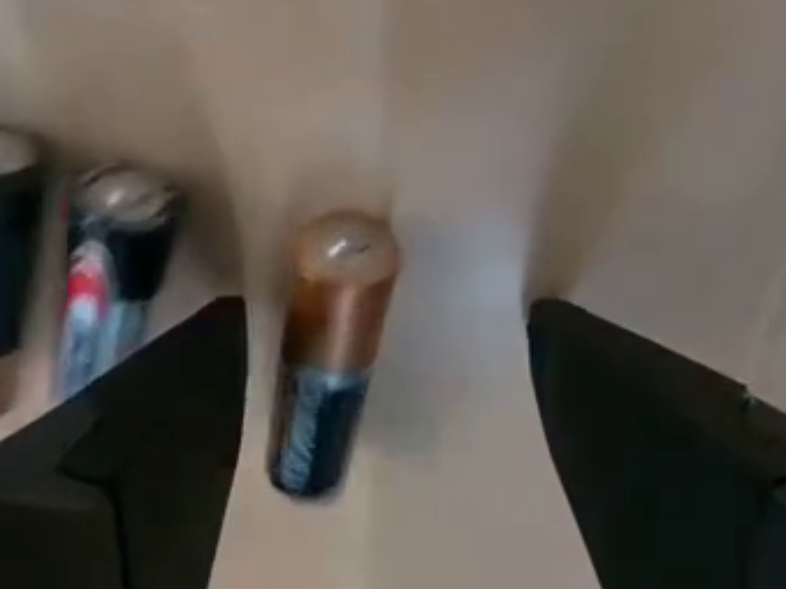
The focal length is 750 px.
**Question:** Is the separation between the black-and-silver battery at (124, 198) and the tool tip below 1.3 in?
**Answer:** Nope

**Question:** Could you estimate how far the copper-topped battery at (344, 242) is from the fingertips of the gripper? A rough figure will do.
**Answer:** About 2 cm

